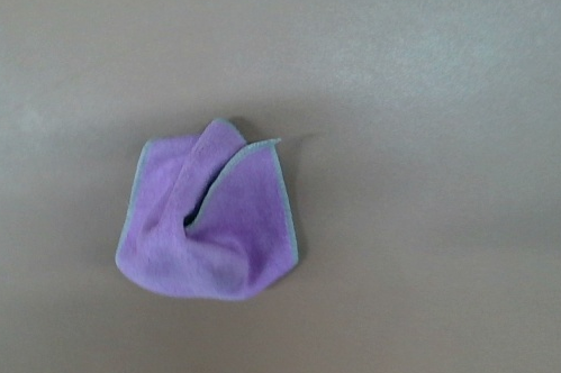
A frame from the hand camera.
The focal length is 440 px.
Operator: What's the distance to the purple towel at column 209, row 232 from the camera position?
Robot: 0.321 meters.
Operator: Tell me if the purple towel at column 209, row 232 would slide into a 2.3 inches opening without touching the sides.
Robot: No.
